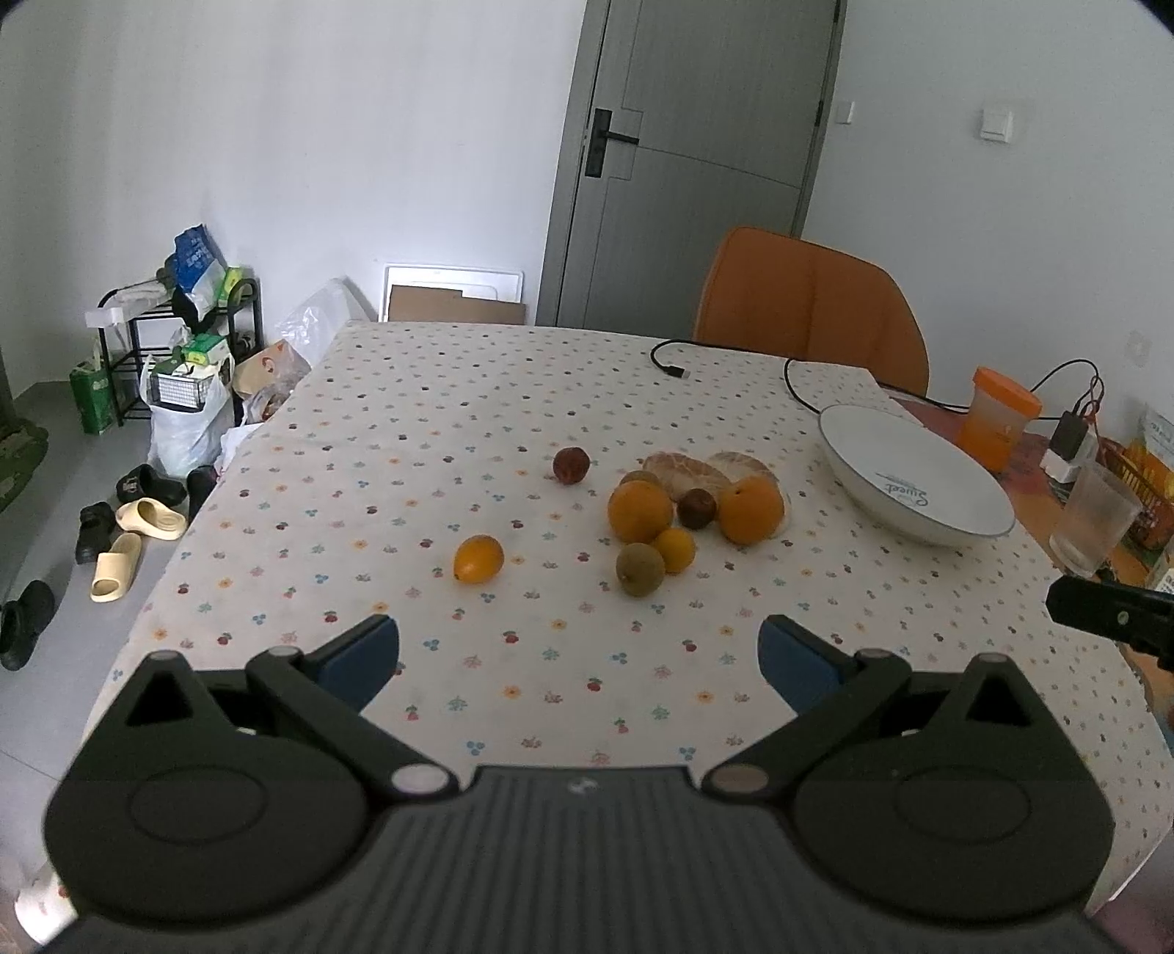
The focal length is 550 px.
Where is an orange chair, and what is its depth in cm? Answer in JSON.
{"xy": [808, 301], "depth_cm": 84.1}
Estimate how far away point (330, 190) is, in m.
1.388
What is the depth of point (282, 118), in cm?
121.0
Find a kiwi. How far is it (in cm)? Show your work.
Pixel: (639, 569)
Edge pixels: (640, 543), (640, 597)
Span in pixels = 597 − 543 = 54 px
Actual span ≈ 2.8 cm
Depth = focal length × actual span / span in pixels = 550 × 2.8 / 54 = 28.5 cm
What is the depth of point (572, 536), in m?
0.318
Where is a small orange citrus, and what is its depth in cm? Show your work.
Pixel: (478, 559)
Edge pixels: (453, 559), (504, 559)
Span in pixels = 504 − 453 = 51 px
Actual span ≈ 2.6 cm
Depth = focal length × actual span / span in pixels = 550 × 2.6 / 51 = 28.0 cm
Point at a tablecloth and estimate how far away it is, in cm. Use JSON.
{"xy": [513, 411], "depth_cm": 43.0}
